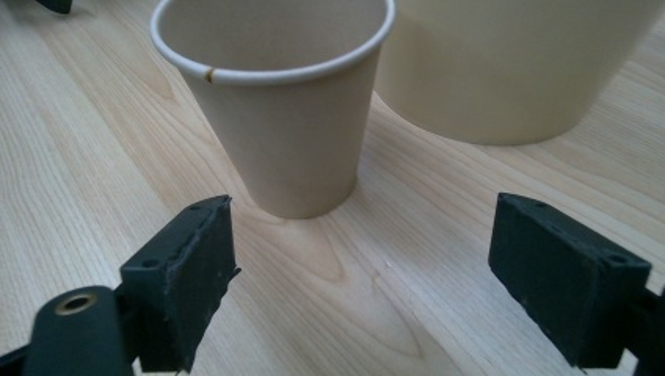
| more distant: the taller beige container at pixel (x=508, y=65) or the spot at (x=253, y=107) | the taller beige container at pixel (x=508, y=65) |
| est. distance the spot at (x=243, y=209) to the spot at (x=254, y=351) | 6.3 cm |
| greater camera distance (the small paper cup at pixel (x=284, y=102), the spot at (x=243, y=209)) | the spot at (x=243, y=209) |
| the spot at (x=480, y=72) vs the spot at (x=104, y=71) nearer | the spot at (x=480, y=72) |
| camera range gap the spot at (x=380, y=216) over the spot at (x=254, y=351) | 3.1 cm |
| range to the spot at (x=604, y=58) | 14.0 cm |
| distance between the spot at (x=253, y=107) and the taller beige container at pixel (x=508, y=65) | 11.0 cm |
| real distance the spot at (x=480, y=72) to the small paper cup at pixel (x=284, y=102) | 9.9 cm |
